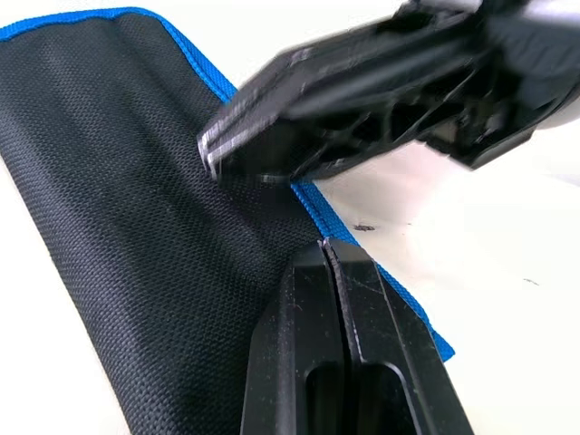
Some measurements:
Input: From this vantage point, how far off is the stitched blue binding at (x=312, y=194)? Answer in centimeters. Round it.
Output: Looks like 11 cm.
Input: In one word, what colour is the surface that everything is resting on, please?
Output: White
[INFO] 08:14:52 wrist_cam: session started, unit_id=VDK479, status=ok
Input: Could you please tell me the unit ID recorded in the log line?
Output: VDK479
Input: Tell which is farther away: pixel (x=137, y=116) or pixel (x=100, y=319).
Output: My answer is pixel (x=137, y=116).
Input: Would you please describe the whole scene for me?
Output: A piece of black textured fabric with a bright blue edge lies on a white surface. Two black gripper fingers reach into view from the right and the bottom, close to the fabric's blue edge. A few small dark specks are visible on the surface to the right.
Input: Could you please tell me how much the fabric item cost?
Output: Can't tell from the photo.
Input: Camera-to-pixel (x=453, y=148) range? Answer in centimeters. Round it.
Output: That's 12 cm.
